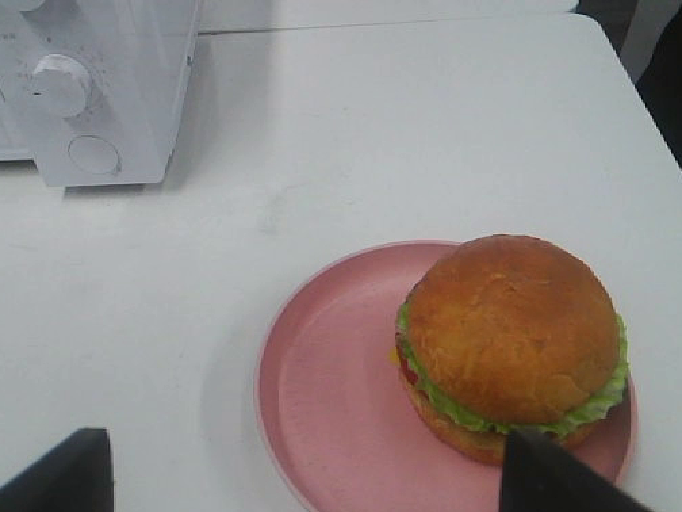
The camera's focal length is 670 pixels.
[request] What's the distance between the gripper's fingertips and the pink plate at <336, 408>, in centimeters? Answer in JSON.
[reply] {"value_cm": 28.4}
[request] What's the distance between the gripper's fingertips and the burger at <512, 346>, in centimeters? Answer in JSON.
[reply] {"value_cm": 21.6}
